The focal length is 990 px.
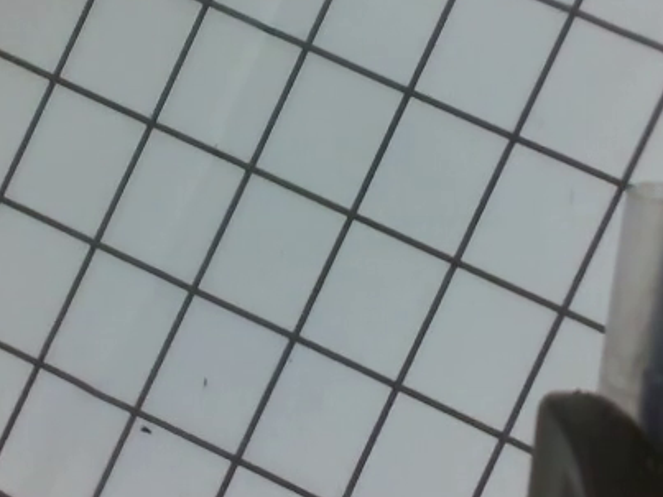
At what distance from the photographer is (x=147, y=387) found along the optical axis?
1.130 feet

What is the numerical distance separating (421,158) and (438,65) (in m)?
0.033

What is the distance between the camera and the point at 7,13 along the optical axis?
1.126 ft

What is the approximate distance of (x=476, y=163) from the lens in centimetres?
34.3

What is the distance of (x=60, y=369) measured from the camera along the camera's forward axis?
34.6cm

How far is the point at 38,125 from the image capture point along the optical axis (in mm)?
344

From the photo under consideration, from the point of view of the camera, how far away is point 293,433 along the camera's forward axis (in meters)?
0.345

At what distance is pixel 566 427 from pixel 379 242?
24.0cm

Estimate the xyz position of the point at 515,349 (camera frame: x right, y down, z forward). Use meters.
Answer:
(0.062, 0.034, 0.344)

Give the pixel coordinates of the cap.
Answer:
(662, 300)

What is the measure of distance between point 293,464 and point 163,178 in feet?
0.358

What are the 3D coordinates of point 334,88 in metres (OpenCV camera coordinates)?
(0.001, -0.056, 0.343)

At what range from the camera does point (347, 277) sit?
0.344m

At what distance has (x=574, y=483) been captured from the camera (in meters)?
0.093

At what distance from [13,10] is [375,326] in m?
0.169
